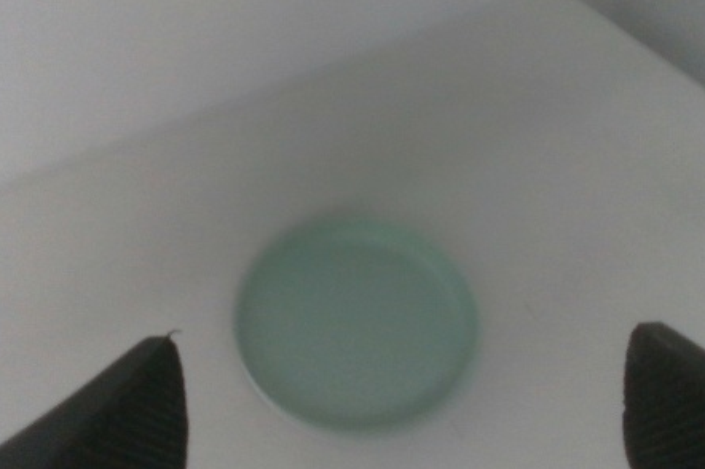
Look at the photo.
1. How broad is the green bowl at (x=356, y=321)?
0.190m
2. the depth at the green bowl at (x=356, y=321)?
0.571m
